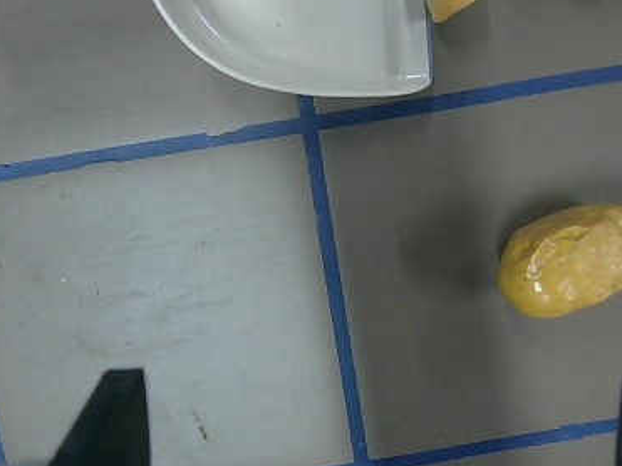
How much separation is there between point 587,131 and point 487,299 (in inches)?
4.94

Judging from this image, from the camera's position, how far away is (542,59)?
48.7cm

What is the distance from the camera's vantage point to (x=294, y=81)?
0.461m

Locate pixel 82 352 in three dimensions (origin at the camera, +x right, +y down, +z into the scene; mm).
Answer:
(-145, 76, 499)

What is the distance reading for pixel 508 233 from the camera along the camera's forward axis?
49.9 cm

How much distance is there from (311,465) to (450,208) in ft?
0.624

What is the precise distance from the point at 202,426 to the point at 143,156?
17.8 cm

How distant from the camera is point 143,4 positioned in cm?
47.5

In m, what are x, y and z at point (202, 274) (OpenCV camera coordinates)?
(-0.069, 0.026, 0.495)

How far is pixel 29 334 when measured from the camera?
49.7cm

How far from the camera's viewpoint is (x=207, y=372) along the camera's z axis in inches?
19.79

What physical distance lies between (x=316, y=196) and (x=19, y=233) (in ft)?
0.616

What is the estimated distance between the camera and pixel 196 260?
494 mm

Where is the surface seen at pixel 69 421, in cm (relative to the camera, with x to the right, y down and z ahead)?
(-15.5, 12.1, 50.4)

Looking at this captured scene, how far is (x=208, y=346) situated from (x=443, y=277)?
157 mm

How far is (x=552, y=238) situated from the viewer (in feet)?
1.521

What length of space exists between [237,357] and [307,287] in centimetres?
6.4

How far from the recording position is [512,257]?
47.3 cm
